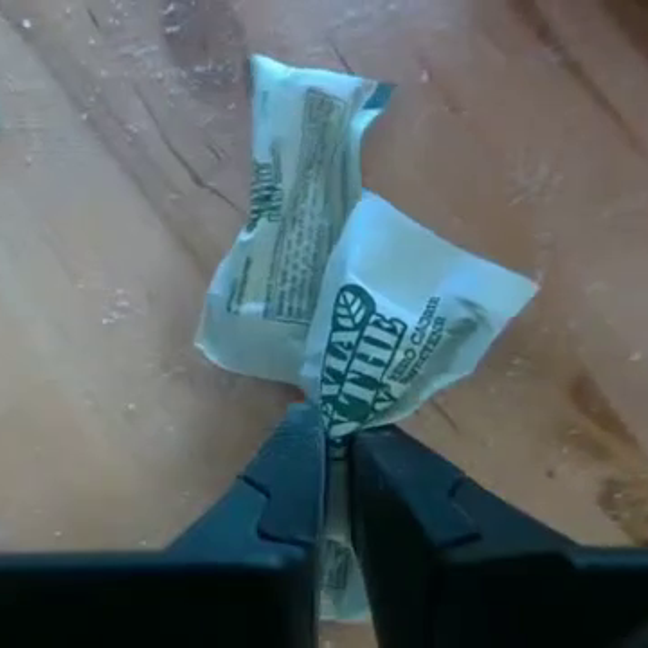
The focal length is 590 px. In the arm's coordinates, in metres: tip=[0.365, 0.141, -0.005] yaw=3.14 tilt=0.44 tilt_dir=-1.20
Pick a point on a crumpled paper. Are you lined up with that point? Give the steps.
Crumpled paper: pixel (328, 296)
Where the gripper would land: (343, 420)
Gap right in the picture ~ -0.001 m
Gap up in the picture ~ 0.024 m
Picture right, in the arm's axes = (cos(yaw), sin(yaw)) = (cos(3.14), sin(3.14)) = (-1.000, 0.002)
Picture up, in the arm's axes = (-sin(yaw), cos(yaw)) = (-0.002, -1.000)
Move = gap right * picture right + gap up * picture up = -0.001 * (-1.000, 0.002) + 0.024 * (-0.002, -1.000) = (0.001, -0.024) m
Target = tip + move = (0.365, 0.141) + (0.001, -0.024) = (0.366, 0.117) m
Length of the move = sqrt(0.001**2 + (-0.024)**2) = 0.024 m
Lined up (within 0.02 m)? 0.024 >= 0.02, so no
